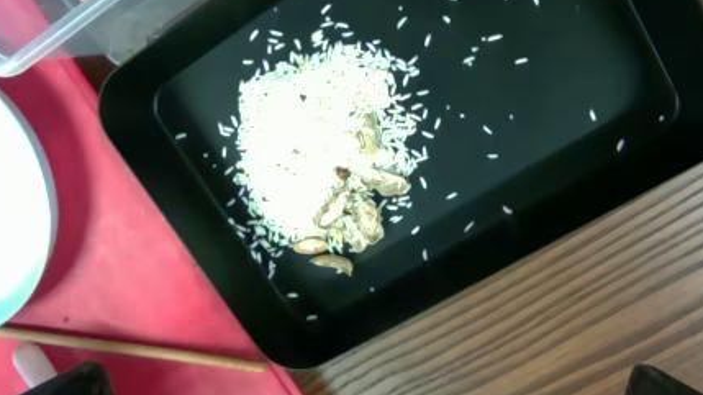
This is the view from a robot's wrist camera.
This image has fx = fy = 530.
Operator: From where this photo was taken, how far away is the spot at pixel 608,379? [centimetres]
Robot: It's 31.6 cm away.
Operator: Compared with the spot at pixel 90,389, is the spot at pixel 423,171 farther from the camera?
Robot: Yes.
Operator: How much distance separates the camera from the spot at pixel 669,69? [centimetres]
Robot: Somewhere near 26.6 cm.
